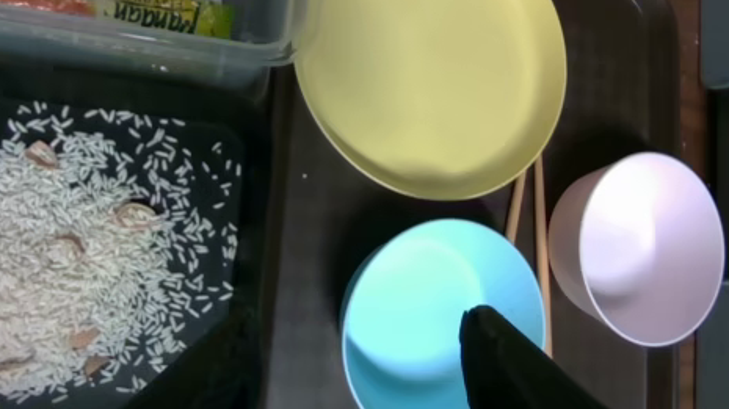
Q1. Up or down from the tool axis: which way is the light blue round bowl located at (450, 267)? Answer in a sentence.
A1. Move down.

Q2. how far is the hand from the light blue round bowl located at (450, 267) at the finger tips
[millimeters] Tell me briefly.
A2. About 235 millimetres.

